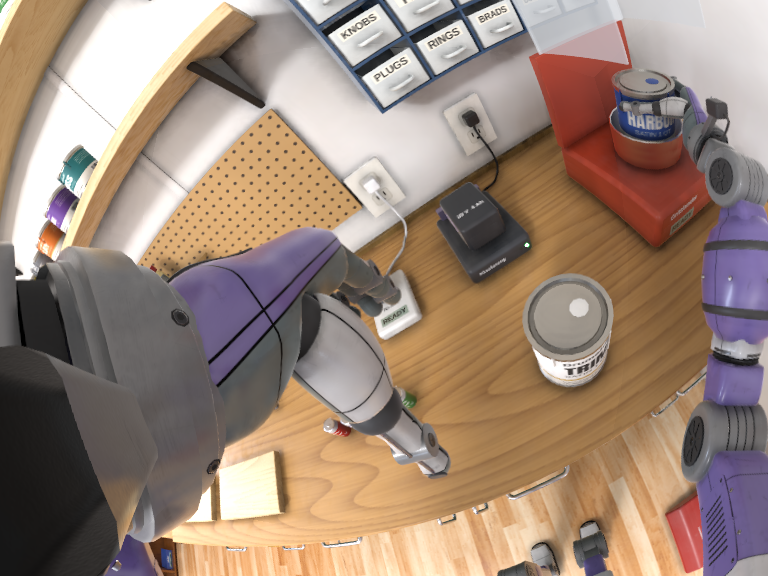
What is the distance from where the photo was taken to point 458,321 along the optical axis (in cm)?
52.5

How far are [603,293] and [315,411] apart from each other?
552mm

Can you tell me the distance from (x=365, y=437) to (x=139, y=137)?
0.657m

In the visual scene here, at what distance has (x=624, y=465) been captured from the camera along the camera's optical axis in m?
0.782

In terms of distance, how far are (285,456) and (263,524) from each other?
0.571 feet

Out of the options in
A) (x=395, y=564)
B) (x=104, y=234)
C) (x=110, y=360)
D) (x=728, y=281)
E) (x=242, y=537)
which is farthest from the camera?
(x=395, y=564)

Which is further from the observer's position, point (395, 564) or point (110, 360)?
point (395, 564)

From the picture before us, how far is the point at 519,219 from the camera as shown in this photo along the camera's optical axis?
0.561 meters

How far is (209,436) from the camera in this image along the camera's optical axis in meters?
0.047

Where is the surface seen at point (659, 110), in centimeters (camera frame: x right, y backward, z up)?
(37.4, -25.3, 24.1)

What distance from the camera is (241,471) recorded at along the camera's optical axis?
1.937 feet

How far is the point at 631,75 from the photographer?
0.298 meters

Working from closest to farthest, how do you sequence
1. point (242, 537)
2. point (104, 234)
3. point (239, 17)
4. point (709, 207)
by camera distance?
1. point (239, 17)
2. point (709, 207)
3. point (242, 537)
4. point (104, 234)

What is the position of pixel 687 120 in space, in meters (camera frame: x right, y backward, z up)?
(0.387, -0.217, 0.213)

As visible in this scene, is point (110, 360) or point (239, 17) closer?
point (110, 360)

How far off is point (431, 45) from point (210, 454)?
0.518m

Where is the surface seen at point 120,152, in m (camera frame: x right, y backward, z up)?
(-0.405, -0.324, 0.208)

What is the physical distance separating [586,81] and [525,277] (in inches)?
15.07

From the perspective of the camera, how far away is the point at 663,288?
0.333 metres

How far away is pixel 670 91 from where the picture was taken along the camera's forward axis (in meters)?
0.239

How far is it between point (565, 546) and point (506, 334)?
1.051m

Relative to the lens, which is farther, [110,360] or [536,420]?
[536,420]

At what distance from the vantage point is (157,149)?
0.476 metres
